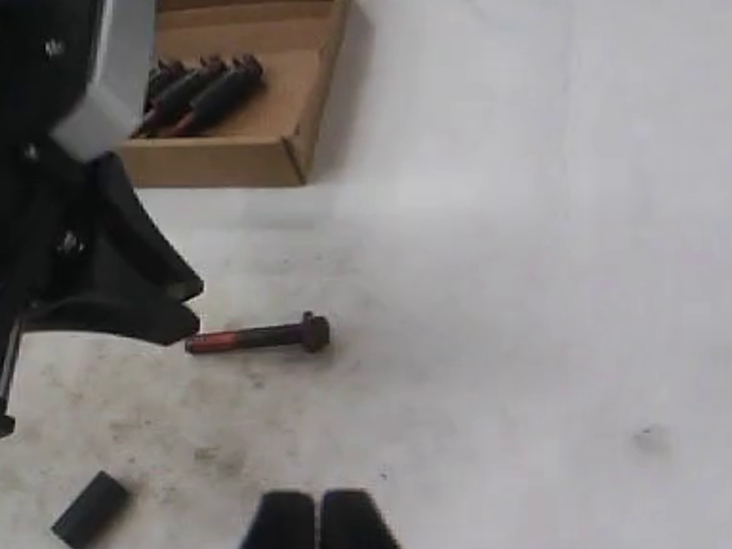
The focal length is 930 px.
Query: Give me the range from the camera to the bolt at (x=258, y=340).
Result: The camera is separated from the bolt at (x=258, y=340) by 44.9 cm.
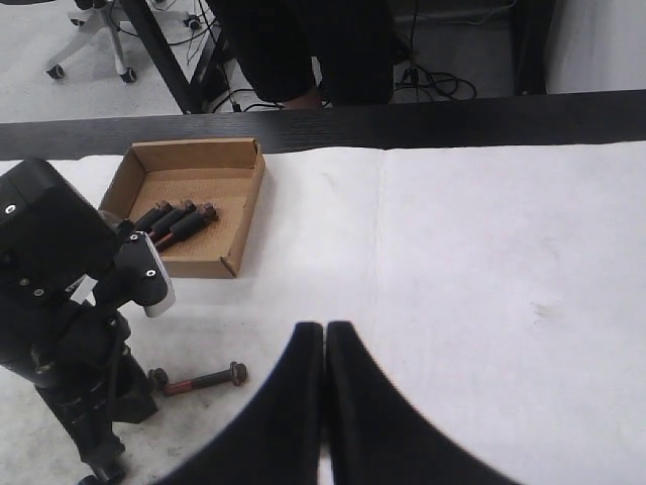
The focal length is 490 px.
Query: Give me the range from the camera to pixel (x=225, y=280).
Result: The camera is separated from pixel (x=225, y=280) by 49.4 cm.
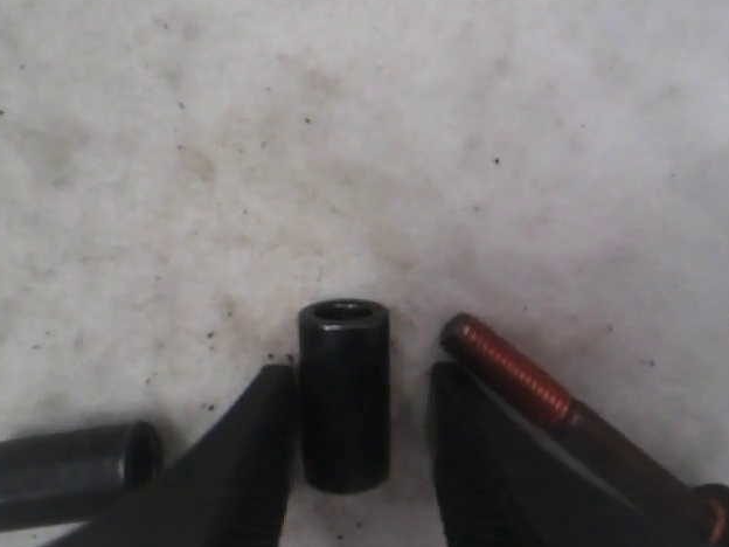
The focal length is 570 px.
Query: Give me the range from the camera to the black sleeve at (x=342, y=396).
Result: The camera is separated from the black sleeve at (x=342, y=396) by 10.8 cm.
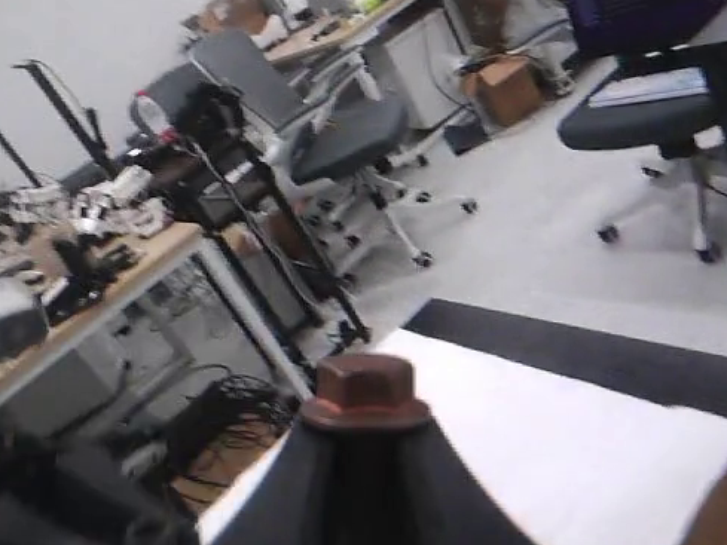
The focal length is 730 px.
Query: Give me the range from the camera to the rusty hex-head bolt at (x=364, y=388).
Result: The camera is separated from the rusty hex-head bolt at (x=364, y=388) by 10.9 cm.
